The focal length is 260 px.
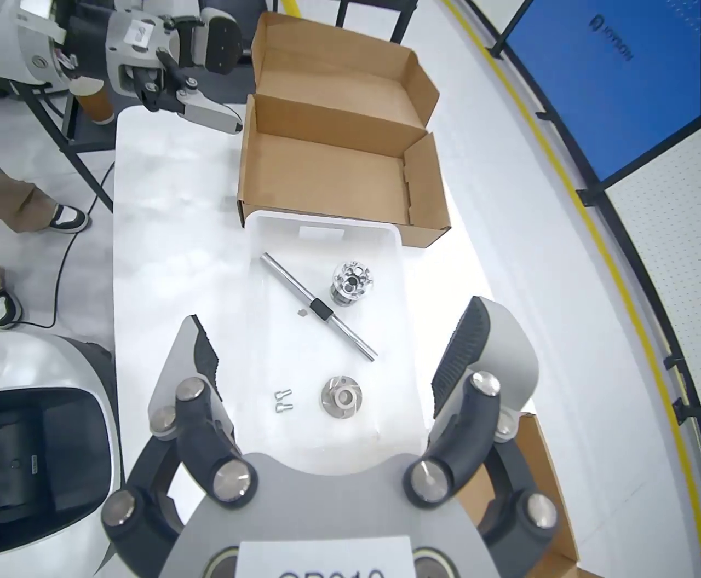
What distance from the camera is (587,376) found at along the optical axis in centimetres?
109.9

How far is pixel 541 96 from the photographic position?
1556 millimetres

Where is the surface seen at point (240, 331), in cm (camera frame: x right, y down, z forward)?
(-14.0, 6.2, 35.0)

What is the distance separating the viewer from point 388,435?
0.352 metres

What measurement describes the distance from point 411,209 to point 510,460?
0.442 meters

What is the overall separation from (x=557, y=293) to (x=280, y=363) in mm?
1387

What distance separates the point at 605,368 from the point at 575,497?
57.6cm

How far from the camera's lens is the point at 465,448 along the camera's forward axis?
0.064 meters

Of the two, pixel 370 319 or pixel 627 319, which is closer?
pixel 370 319

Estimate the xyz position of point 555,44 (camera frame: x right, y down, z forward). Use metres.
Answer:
(1.236, -1.432, 1.355)

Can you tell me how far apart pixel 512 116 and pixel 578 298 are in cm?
120.4

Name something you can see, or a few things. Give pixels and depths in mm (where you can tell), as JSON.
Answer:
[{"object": "flange", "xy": [340, 397], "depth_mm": 355}, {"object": "clear tray", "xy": [285, 354]}]

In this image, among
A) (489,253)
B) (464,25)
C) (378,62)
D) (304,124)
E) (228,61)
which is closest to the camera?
(228,61)

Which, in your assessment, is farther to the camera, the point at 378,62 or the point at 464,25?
the point at 464,25

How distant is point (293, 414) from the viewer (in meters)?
0.334

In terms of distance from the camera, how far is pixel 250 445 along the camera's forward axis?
31.1cm

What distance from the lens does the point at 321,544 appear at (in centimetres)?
4.7

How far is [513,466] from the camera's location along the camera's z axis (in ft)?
0.234
